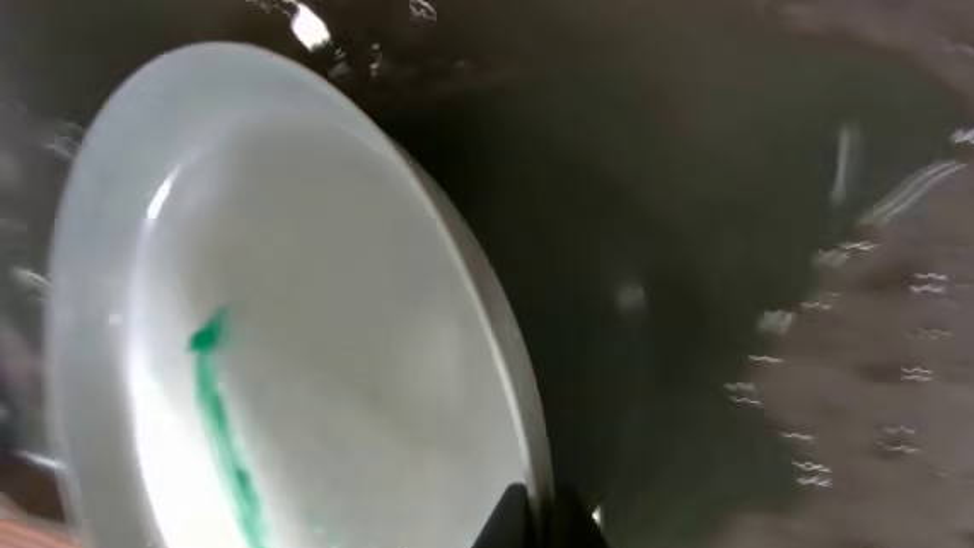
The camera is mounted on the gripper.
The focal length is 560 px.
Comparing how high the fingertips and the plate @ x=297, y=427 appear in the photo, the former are lower.
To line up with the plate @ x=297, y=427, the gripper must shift left.
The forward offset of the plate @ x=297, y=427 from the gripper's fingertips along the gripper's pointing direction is 4.6 centimeters.
